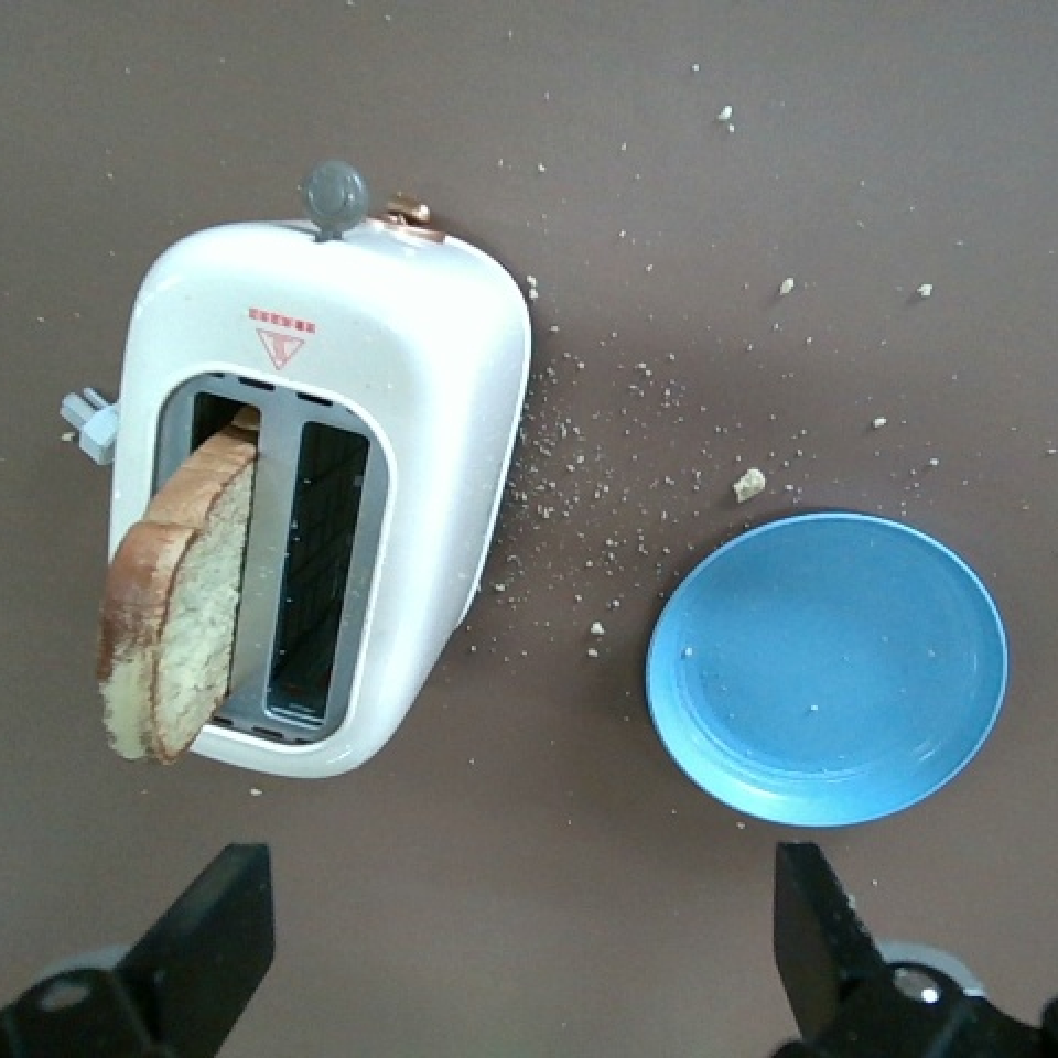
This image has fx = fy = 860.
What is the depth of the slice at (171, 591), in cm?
29.2
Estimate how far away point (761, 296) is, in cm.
43.0
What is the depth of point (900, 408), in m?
0.443
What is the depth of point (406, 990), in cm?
61.1
